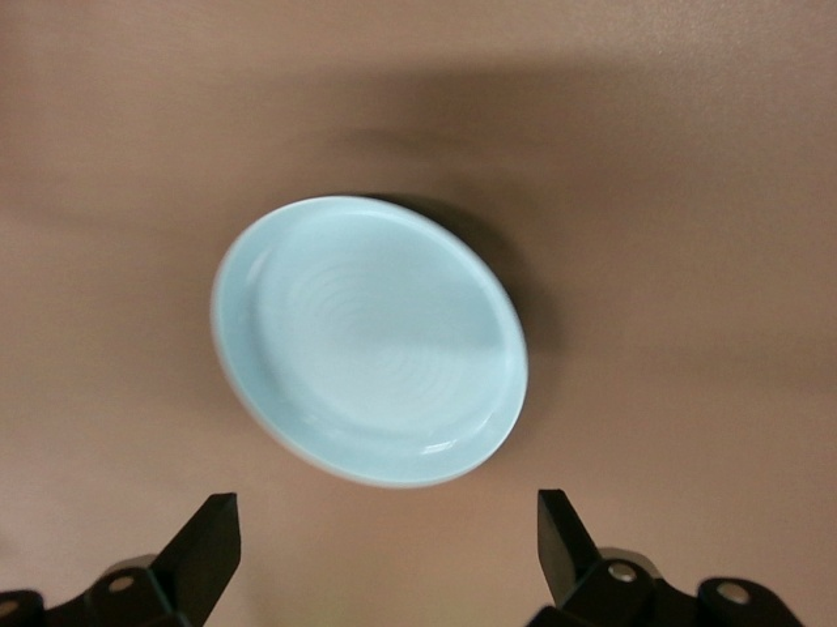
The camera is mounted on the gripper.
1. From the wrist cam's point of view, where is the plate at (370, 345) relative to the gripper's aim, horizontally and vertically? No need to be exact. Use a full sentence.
To aim the arm at the plate, jog it 2 cm left and 3 cm up.
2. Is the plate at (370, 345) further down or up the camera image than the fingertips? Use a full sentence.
In the camera image, the plate at (370, 345) appears further up.
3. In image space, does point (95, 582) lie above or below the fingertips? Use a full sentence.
In the picture, point (95, 582) is below the fingertips.
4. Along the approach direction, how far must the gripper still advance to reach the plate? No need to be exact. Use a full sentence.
The fingertips would draw level with the plate after a forward move of 14 cm.
